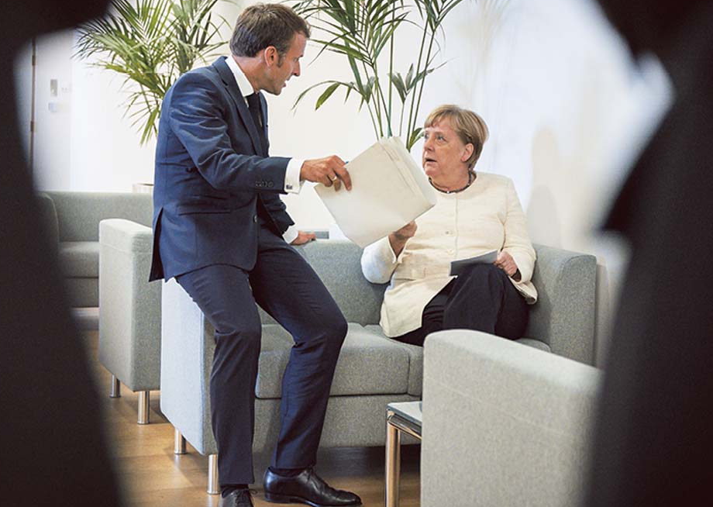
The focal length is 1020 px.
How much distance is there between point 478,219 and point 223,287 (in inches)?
39.5

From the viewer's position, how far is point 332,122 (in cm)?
535

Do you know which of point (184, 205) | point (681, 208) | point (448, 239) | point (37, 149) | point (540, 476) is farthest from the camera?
point (448, 239)

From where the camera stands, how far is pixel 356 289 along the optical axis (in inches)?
135

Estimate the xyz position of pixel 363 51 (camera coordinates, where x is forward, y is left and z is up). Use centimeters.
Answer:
(499, -3, 100)

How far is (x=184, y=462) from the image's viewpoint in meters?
3.13

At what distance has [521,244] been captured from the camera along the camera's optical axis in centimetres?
321

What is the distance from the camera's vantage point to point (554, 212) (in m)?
3.45

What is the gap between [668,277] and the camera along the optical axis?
0.29m

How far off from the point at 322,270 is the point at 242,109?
2.95ft

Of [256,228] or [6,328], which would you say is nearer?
[6,328]

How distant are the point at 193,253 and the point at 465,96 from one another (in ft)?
5.65

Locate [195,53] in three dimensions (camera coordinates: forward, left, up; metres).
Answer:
(5.85, 0.93, 1.15)

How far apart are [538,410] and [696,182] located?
34.1 inches

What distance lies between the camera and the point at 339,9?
147 inches

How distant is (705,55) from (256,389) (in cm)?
264

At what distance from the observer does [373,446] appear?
10.4ft

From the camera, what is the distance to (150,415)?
11.9ft

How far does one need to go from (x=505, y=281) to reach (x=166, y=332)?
1.05m

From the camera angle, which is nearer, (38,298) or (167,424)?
(38,298)

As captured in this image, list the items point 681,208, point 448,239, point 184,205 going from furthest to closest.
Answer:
1. point 448,239
2. point 184,205
3. point 681,208

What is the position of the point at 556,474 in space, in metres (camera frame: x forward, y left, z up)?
(1.04, -0.20, -0.23)

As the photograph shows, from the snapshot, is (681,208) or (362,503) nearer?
(681,208)
